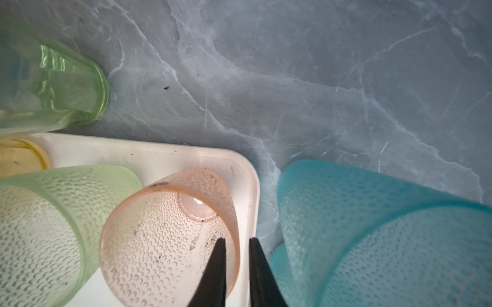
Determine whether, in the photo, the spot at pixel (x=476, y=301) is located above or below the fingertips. below
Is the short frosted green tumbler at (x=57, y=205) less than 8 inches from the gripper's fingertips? yep
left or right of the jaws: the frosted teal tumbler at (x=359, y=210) right
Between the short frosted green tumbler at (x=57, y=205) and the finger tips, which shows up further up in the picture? the short frosted green tumbler at (x=57, y=205)
